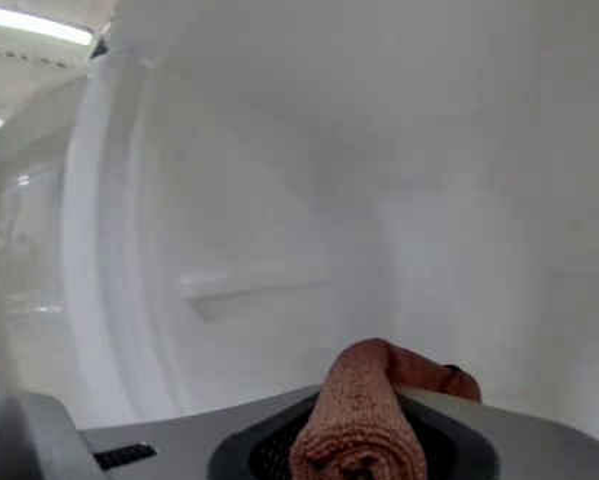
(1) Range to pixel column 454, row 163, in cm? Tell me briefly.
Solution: About 15.5 centimeters.
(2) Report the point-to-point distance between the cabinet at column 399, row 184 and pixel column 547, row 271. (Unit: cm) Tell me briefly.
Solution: Around 15.0 centimeters.
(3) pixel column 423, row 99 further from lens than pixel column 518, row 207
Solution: yep
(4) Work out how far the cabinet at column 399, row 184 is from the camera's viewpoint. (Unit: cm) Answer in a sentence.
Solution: I'd estimate 18.7 centimeters.
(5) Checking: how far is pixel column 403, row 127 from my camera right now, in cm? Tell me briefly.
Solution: Somewhere near 18.3 centimeters.
